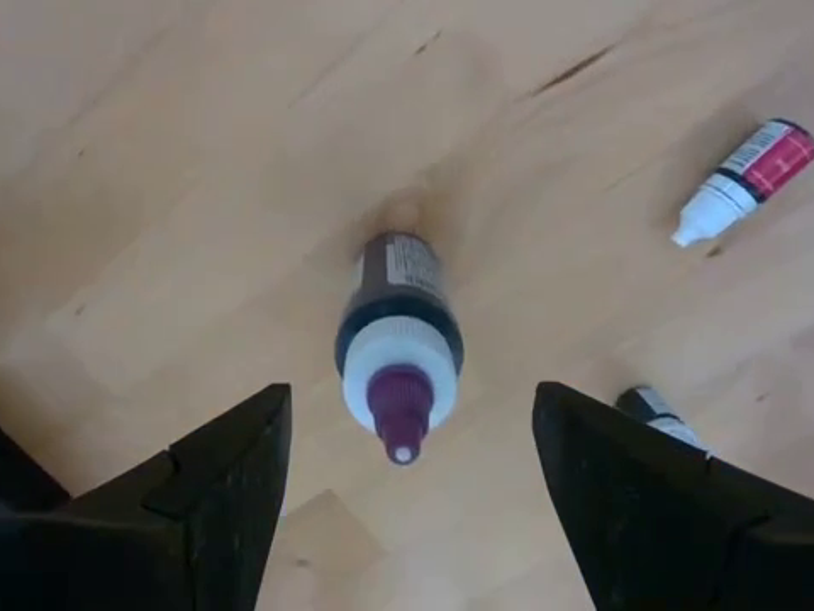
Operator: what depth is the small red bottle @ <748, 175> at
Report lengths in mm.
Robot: Depth: 186 millimeters.
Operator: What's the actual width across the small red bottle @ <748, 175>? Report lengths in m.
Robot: I'd estimate 0.019 meters.
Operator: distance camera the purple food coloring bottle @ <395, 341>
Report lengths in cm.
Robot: I'd estimate 13.5 centimeters.
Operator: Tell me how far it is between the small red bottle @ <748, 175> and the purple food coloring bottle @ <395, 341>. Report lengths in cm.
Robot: roughly 14.6 centimeters
